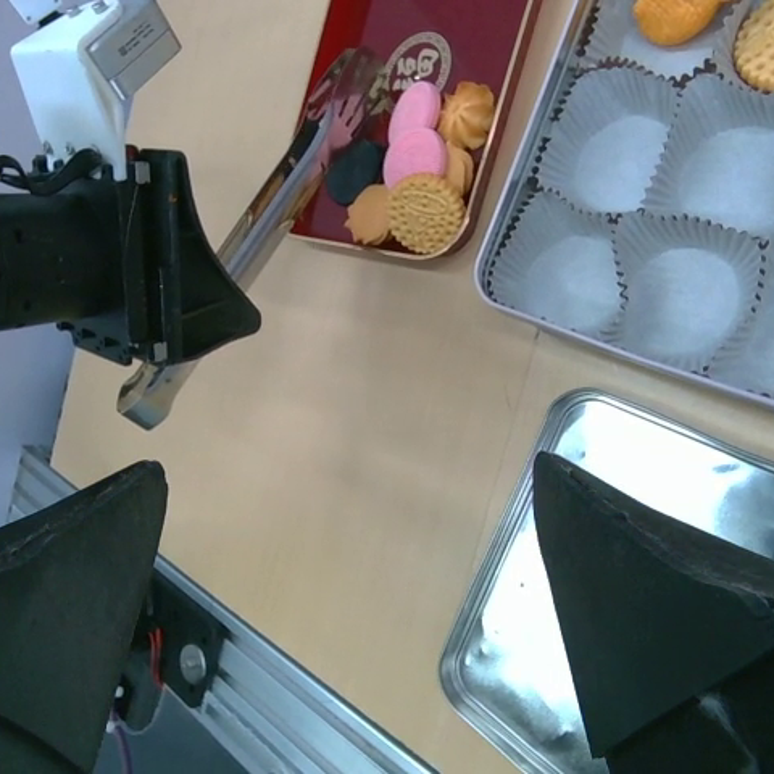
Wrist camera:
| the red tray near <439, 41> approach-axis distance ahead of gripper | 35 centimetres |
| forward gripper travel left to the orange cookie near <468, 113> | 28 centimetres |
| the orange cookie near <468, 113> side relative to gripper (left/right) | right |
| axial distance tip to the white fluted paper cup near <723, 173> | 17 centimetres |
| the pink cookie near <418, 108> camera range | 38 centimetres |
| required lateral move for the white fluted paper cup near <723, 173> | right |
